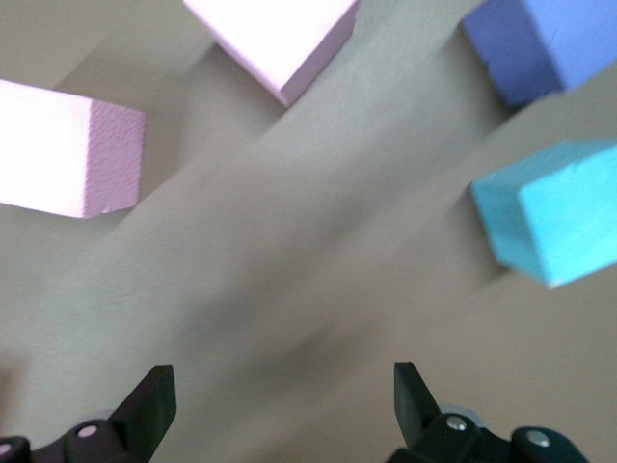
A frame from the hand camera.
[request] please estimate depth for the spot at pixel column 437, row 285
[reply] The spot at pixel column 437, row 285 sits about 10.1 in away.
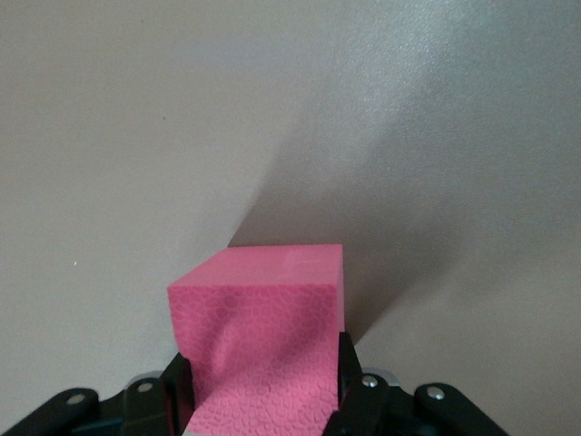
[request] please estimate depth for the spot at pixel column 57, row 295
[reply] The spot at pixel column 57, row 295 sits about 8.3 in away.
